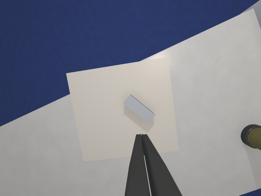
For this image, is the block near (139, 108) less than 700 millimeters away from the camera? (Y/N) -> Y
How far is point (221, 110) from me, looking through this camera? Give it in millimetres. -> Close to 407 millimeters.
Between point (0, 101) and point (151, 105), which is further from where the shot was taken? -> My answer is point (0, 101).
Camera distance of point (255, 33)? Give it in millimetres. -> Approximately 378 millimeters.
Depth-wise, how much farther is point (43, 25) than point (57, 113)? Give it in millimetres. -> About 826 millimeters.
